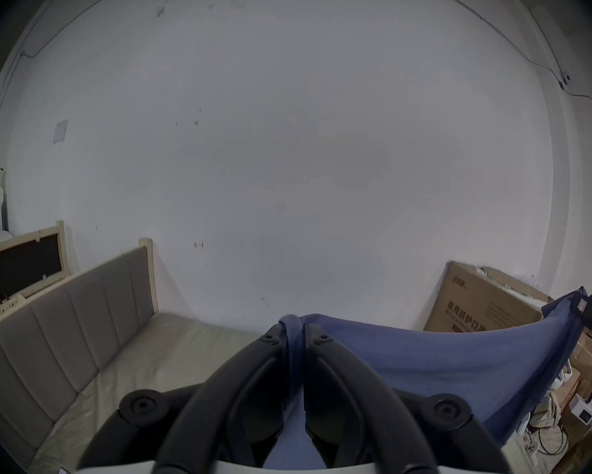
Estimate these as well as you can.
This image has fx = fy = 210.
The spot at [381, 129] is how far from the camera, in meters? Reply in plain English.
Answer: Seen from the camera, the spot at [381, 129] lies at a depth of 0.778 m.
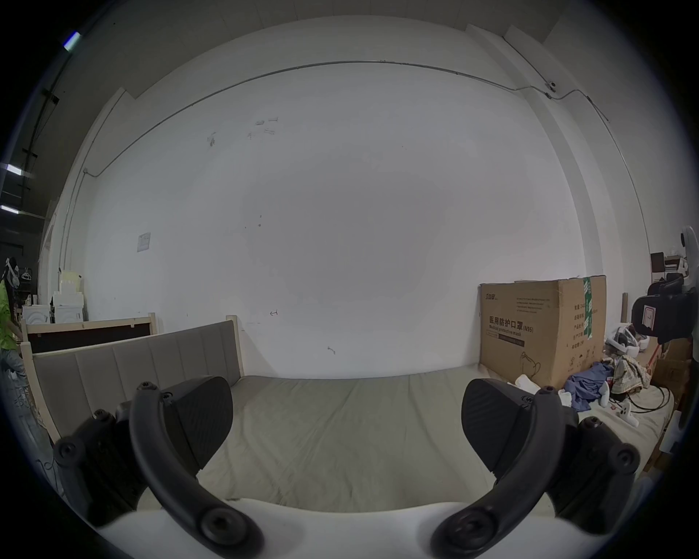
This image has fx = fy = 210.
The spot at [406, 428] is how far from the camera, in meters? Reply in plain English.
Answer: Seen from the camera, the spot at [406, 428] lies at a depth of 0.588 m.
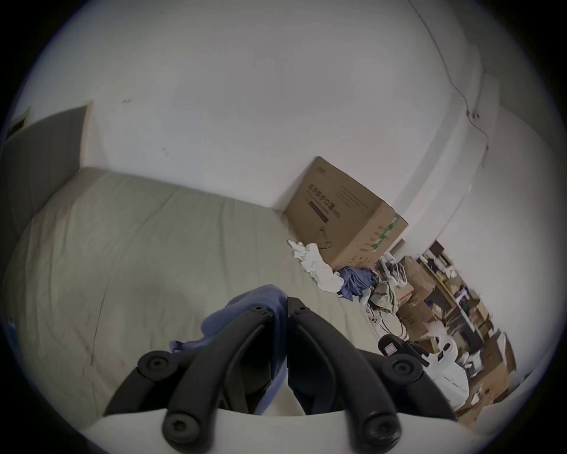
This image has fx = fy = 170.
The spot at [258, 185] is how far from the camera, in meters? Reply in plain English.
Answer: Seen from the camera, the spot at [258, 185] lies at a depth of 1.100 m.
